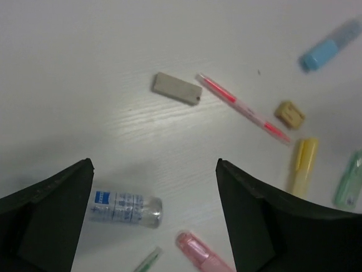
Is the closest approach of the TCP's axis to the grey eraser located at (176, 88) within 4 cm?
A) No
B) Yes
A
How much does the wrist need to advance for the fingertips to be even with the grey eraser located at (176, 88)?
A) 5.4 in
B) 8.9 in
A
